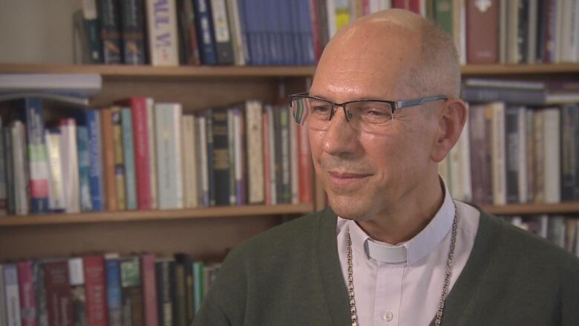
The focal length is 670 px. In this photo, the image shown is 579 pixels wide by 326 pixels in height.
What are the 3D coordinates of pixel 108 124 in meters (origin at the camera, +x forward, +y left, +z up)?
(1.95, 0.52, 0.11)

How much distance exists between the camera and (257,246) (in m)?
1.28

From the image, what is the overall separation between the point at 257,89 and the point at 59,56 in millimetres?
650

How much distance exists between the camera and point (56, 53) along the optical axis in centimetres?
212

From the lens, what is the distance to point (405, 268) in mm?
1158

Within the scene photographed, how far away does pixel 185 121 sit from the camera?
2016 mm

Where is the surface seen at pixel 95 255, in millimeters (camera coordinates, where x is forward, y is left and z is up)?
(2049, 590, -280)

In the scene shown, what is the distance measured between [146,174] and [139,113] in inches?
7.0

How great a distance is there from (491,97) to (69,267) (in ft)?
4.61

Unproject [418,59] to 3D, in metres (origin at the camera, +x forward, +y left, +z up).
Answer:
(1.07, -0.21, 0.16)

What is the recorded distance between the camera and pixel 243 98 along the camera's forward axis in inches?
90.7

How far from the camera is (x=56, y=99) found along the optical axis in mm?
1913

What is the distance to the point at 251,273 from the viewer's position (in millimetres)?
1229

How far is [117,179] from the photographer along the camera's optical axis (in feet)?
6.42

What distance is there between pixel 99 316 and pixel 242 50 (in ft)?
2.90

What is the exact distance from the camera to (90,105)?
2148 mm

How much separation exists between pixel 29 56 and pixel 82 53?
0.67 feet

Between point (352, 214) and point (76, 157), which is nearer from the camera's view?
point (352, 214)

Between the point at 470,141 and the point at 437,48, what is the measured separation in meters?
1.11

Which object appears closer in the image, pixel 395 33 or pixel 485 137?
pixel 395 33

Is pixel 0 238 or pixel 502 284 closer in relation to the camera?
pixel 502 284
